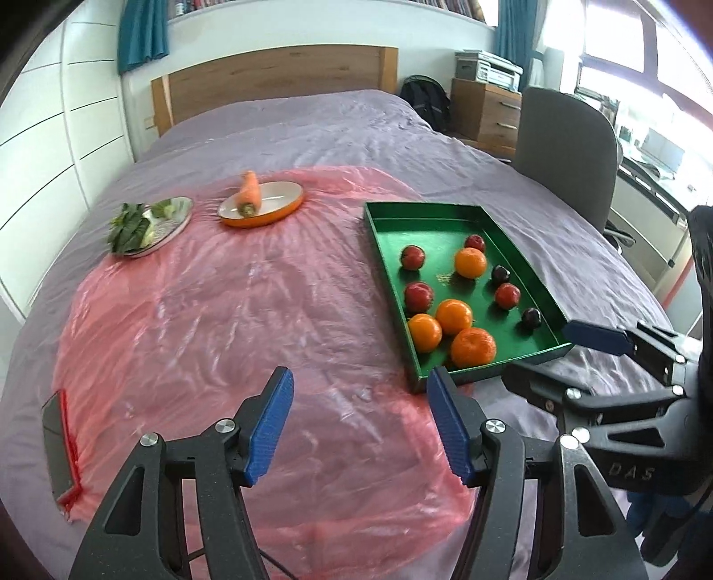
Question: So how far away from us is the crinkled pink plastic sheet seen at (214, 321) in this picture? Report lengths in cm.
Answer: 29.3 cm.

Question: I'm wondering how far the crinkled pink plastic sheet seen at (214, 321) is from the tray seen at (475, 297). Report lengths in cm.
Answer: 32.1 cm.

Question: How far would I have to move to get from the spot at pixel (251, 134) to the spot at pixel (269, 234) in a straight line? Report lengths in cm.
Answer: 81.2 cm.

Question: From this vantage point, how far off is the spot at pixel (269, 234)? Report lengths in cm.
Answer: 40.6 cm.

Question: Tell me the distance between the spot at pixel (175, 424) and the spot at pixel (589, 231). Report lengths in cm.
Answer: 83.2 cm.

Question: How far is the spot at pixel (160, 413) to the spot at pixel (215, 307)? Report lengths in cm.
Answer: 14.8 cm.

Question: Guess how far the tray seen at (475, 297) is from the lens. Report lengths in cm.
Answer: 32.5 cm.

